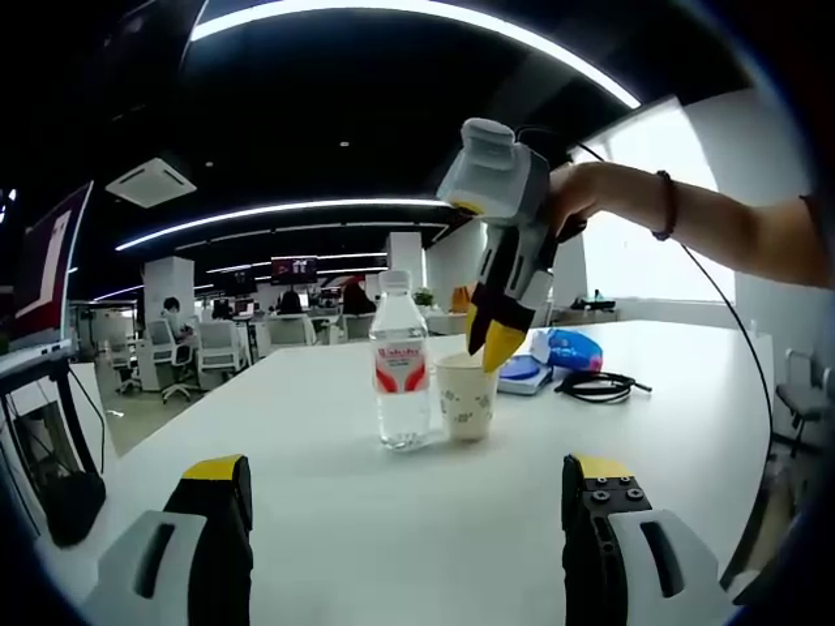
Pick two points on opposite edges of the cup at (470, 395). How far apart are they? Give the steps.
Actual span: about 5.7 cm
Opposite edges: (440, 395), (495, 395)
Span in the image = 495 - 440 = 55 px
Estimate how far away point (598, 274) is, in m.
2.428
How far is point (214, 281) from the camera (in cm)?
464.1
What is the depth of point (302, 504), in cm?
17.5
